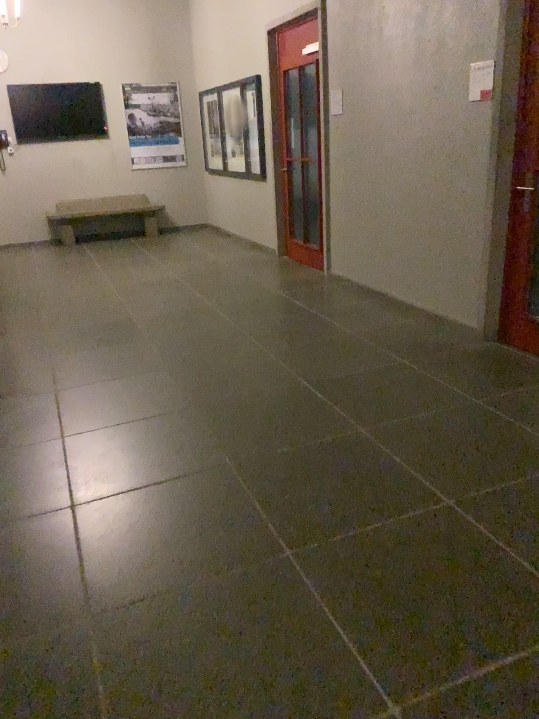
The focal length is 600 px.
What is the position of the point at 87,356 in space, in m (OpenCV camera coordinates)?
(-1.27, 0.04, 4.20)

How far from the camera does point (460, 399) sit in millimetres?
3178

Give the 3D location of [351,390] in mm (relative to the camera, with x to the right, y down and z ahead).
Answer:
(466, 219, 3367)

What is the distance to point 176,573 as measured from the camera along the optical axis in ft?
6.75

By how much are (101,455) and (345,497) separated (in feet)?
3.94

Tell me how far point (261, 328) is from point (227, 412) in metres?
1.44

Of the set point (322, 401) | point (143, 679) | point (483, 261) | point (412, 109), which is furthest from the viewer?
point (412, 109)

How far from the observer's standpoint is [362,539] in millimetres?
2160

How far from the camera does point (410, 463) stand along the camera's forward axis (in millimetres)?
2613

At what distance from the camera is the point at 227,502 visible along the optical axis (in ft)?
7.98

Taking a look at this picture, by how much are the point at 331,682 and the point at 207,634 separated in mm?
397

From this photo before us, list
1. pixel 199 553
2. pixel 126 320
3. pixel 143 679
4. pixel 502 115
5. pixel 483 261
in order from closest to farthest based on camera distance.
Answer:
pixel 143 679 → pixel 199 553 → pixel 502 115 → pixel 483 261 → pixel 126 320

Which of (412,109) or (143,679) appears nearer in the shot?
(143,679)

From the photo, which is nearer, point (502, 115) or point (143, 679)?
point (143, 679)

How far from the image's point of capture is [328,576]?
6.53 ft

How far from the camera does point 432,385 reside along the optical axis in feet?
11.0

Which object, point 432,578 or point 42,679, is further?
point 432,578

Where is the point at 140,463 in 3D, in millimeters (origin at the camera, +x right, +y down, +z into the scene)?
(-593, 518, 2766)

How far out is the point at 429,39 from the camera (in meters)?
4.00

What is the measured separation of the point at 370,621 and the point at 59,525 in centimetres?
127

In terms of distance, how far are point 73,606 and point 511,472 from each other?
1.79 metres

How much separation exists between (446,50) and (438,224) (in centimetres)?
112

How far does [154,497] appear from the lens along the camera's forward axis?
2498mm
